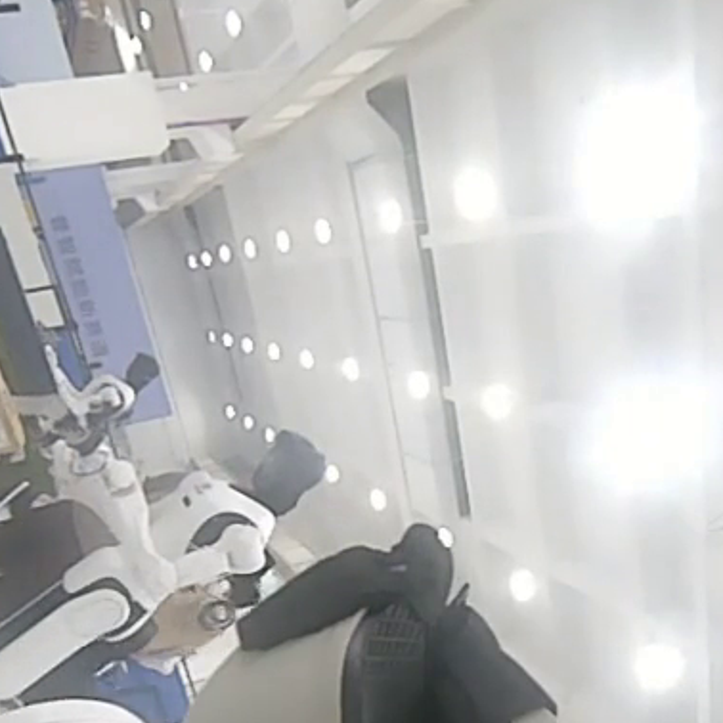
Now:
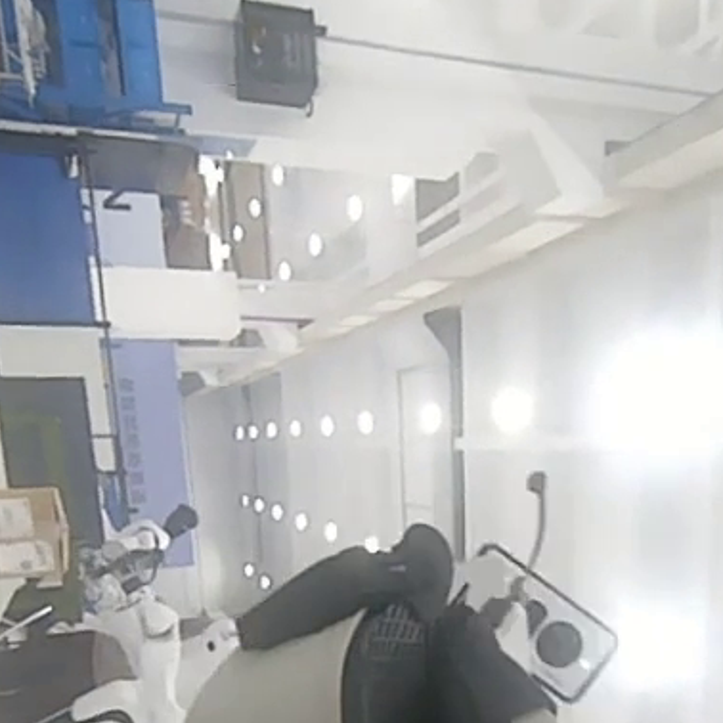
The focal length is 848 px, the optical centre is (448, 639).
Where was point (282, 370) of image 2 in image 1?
[223, 182]
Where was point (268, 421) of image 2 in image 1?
[219, 244]
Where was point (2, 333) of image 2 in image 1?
out of view
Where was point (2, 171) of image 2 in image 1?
out of view
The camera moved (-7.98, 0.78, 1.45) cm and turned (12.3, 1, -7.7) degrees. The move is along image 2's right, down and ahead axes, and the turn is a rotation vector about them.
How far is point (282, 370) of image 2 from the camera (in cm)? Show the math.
Match in image 1: (223, 182)
Lens distortion: small
Corrected for the turn = (223, 182) rotated by (-12.3, -1, 7.7) degrees = (274, 370)
Disparity in x = 274 - 282 = -8 px, too small to triangulate
Estimated depth ≈ 694.2 cm
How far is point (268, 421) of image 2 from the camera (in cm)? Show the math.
Match in image 1: (219, 244)
Lens distortion: small
Corrected for the turn = (219, 244) rotated by (-12.3, -1, 7.7) degrees = (260, 421)
Disparity in x = 260 - 268 = -8 px, too small to triangulate
Estimated depth ≈ 697.5 cm
